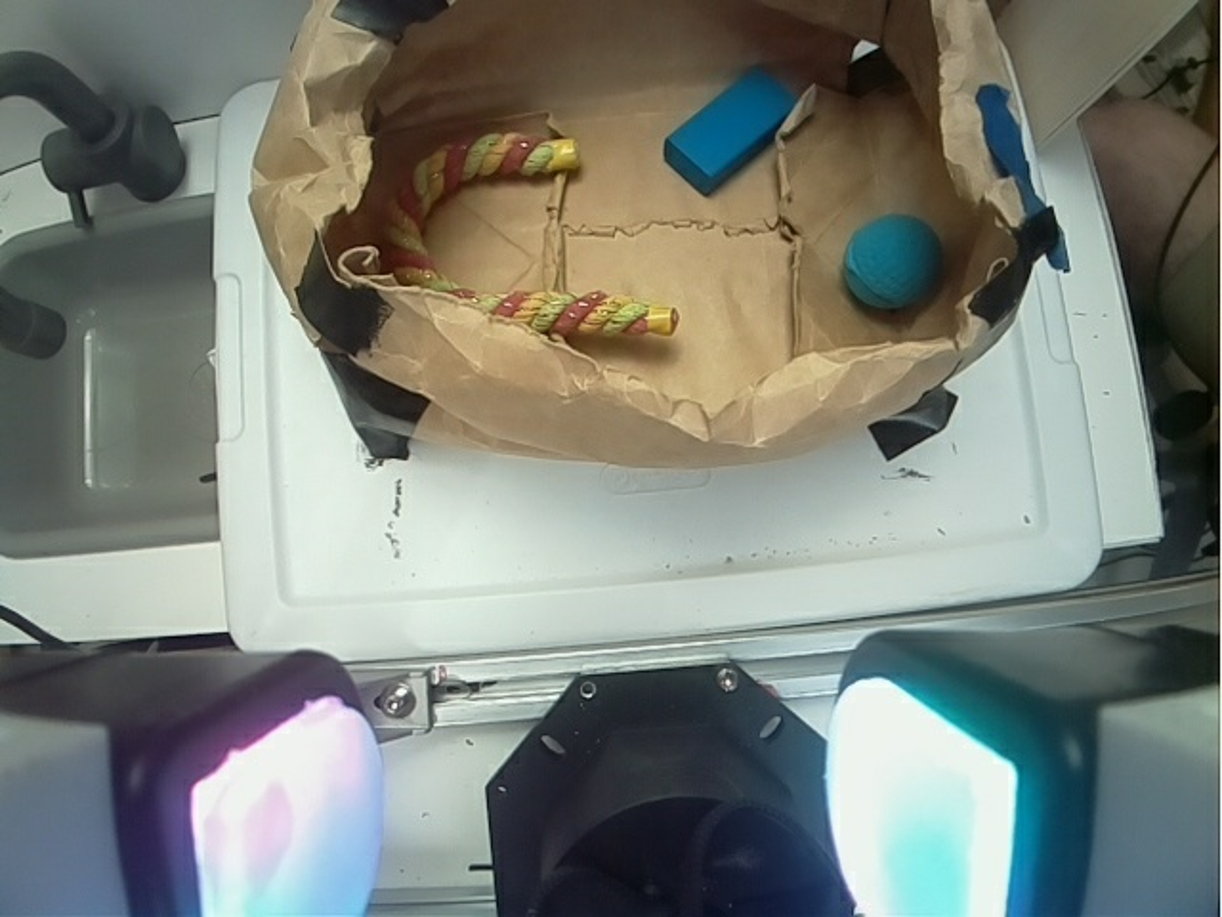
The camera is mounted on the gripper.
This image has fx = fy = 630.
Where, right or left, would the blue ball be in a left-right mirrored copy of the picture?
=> left
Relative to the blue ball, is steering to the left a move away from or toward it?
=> away from
